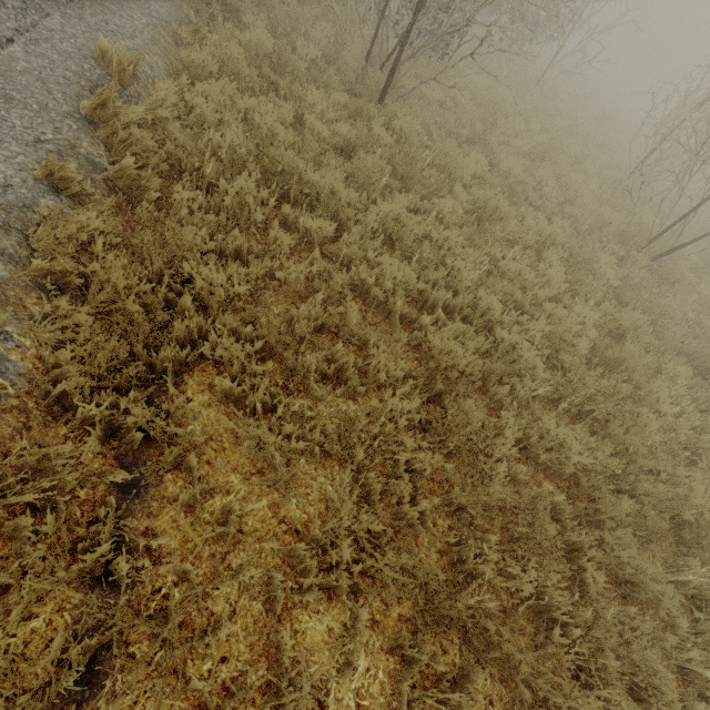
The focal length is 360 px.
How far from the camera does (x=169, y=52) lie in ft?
17.8

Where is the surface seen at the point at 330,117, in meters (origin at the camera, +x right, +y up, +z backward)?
(-0.44, 4.19, -6.25)

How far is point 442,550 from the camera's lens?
316 centimetres

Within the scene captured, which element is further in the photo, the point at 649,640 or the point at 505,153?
the point at 505,153

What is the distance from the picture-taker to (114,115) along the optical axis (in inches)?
147

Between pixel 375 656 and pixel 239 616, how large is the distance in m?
1.02

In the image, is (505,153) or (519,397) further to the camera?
(505,153)

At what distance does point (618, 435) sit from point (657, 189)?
15168mm

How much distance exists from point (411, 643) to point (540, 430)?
2510 millimetres

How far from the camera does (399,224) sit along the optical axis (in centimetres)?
551

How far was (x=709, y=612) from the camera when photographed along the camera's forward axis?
12.2 ft

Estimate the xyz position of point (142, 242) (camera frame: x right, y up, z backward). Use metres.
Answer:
(-2.15, 1.14, -3.59)

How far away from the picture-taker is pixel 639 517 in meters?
3.93

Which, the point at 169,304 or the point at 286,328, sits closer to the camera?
the point at 169,304

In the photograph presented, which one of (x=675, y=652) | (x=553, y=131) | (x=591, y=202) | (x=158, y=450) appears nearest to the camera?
(x=158, y=450)

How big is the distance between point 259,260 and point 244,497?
96.2 inches

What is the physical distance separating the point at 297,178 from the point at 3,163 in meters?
2.96

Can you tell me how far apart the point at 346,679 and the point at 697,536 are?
4493mm

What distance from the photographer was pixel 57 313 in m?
2.54

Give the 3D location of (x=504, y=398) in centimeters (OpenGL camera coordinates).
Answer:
(181, -53, -430)

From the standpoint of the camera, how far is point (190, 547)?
247 cm

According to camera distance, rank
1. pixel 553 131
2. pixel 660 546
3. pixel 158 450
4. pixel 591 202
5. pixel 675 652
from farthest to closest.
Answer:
pixel 553 131 > pixel 591 202 > pixel 660 546 > pixel 675 652 > pixel 158 450

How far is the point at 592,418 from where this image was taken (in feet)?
16.3
